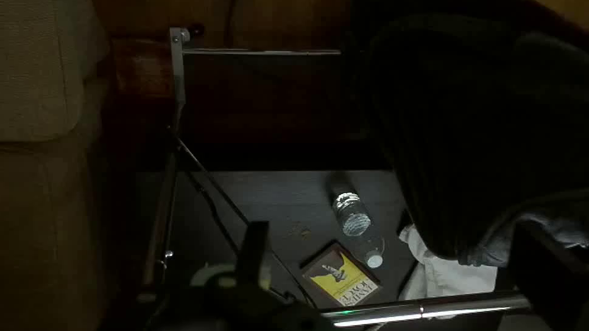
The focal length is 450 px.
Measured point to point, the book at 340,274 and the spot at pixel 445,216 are 29.9 cm apart.
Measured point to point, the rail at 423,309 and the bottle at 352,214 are 33.7 cm apart.
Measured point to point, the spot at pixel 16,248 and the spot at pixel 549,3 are 142.6 cm apart.
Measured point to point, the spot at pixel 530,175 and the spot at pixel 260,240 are 63.9 cm apart.
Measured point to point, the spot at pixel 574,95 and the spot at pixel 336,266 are 54.3 cm apart.
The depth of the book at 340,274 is 96.1 cm.
